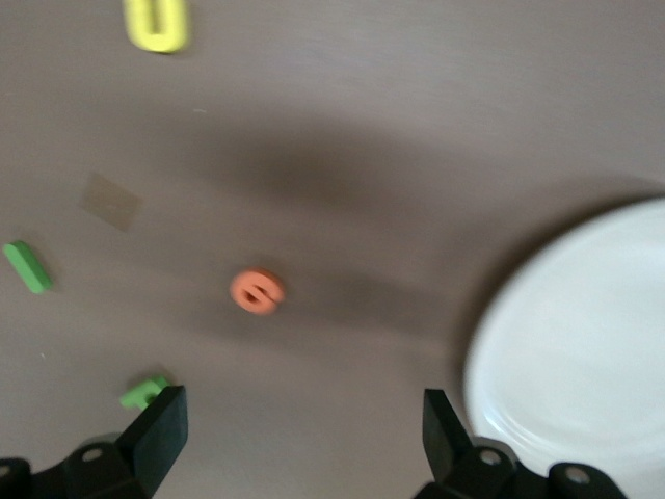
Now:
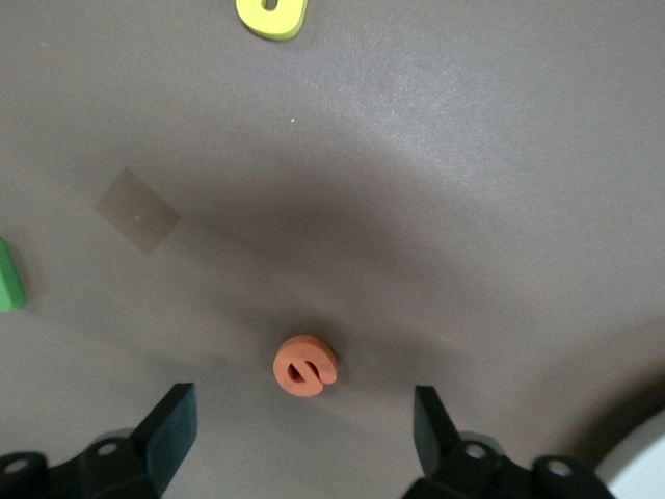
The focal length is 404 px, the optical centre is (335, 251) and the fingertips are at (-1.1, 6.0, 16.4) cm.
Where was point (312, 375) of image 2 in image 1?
[265, 297]
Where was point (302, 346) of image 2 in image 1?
[253, 277]
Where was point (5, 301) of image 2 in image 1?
[37, 285]
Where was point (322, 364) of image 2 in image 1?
[269, 287]
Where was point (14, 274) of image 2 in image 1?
[37, 265]
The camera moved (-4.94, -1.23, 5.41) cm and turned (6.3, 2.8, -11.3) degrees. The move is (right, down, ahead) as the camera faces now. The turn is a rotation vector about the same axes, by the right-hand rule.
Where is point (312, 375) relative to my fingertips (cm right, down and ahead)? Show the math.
In image 1: (265, 297)
Lens distortion: small
With the camera's turn undone = (265, 297) rotated by (-6.3, -2.8, 11.3) degrees = (231, 326)
Shift in x = 231 − 312 = -81 px
Pixels from centre = 231 − 335 = -104 px
Depth = (focal length × move right − pixels from centre × move ahead) / shift = (404 × (-4.94) − (-104) × 5.41) / (-81) = (-1995.76 − (-562.64)) / (-81) = -1433.12 / (-81) = 17.7 cm
Right of the camera = (x − centre x) × depth / focal length = (312 − 335) × 17.7 / 404 = -1.0 cm
Down from the camera = (y − centre y) × depth / focal length = (375 − 251) × 17.7 / 404 = 5.4 cm
From the fingertips = (right, down, depth) − fingertips = (-1.0, 5.4, 17.7) − (-1.1, 6.0, 16.4) = (0.1, -0.6, 1.3) cm
If I closed now, would that point be between the fingertips? maybe
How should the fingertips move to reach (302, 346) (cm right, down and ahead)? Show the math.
In image 1: (253, 277)
Lens distortion: small
With the camera's turn undone = (253, 277) rotated by (-6.3, -2.8, 11.3) degrees = (223, 303)
Shift in x = 223 − 302 = -79 px
Pixels from centre = 223 − 335 = -112 px
Depth = (focal length × move right − pixels from centre × move ahead) / shift = (404 × (-4.94) − (-112) × 5.41) / (-79) = (-1995.76 − (-605.92)) / (-79) = -1389.84 / (-79) = 17.6 cm
Right of the camera = (x − centre x) × depth / focal length = (302 − 335) × 17.6 / 404 = -1.4 cm
Down from the camera = (y − centre y) × depth / focal length = (346 − 251) × 17.6 / 404 = 4.1 cm
From the fingertips = (right, down, depth) − fingertips = (-1.4, 4.1, 17.6) − (-1.1, 6.0, 16.4) = (-0.3, -1.9, 1.2) cm
If I closed now, would that point be between the fingertips? maybe
